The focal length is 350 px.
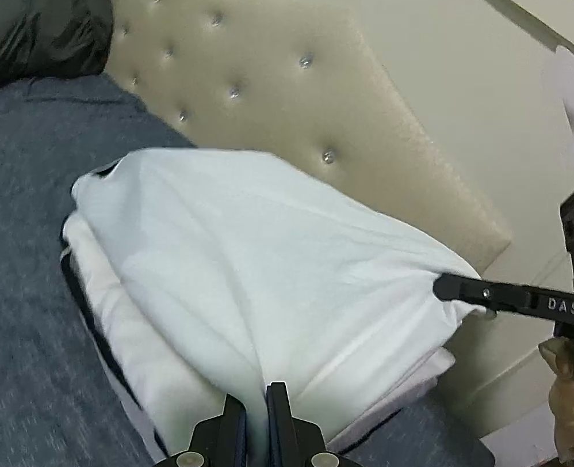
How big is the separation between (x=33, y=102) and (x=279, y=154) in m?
0.539

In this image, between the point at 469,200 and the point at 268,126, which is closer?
the point at 469,200

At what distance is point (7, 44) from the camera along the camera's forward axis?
1.708 ft

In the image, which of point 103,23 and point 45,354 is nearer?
point 45,354

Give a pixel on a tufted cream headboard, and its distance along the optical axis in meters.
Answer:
(282,94), 0.485 meters

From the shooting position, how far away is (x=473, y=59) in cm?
33.1

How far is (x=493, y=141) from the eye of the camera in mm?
346

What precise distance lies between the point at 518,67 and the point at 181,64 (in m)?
0.533

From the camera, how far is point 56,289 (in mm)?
332

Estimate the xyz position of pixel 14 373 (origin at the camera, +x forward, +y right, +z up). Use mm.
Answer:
(246, -255, -120)

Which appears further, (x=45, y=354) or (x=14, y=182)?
(x=14, y=182)

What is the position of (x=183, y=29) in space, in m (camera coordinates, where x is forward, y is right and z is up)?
(0.561, -0.174, 0.381)

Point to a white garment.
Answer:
(253,261)

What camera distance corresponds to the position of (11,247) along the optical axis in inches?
13.60

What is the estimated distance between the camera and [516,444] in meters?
0.482

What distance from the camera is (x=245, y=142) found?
548mm

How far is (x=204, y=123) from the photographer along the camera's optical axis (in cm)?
59.3

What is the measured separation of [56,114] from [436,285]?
2.290ft

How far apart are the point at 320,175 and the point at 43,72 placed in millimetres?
685
